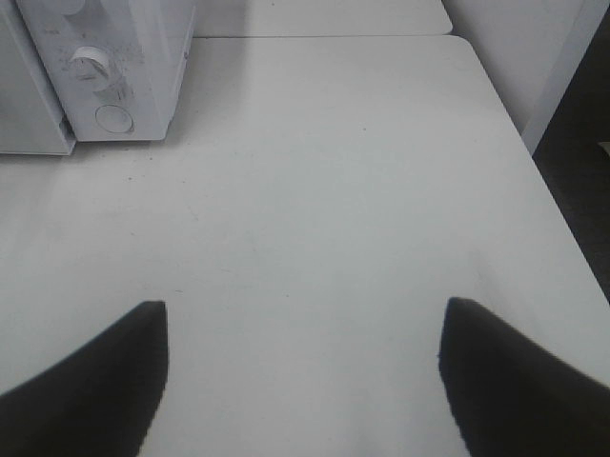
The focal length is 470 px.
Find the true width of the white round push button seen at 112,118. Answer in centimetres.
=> 3.6
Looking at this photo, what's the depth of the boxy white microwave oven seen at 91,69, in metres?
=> 0.430
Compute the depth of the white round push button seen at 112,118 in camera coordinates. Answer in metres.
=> 0.492
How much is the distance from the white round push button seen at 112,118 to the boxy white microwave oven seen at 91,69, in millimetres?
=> 70
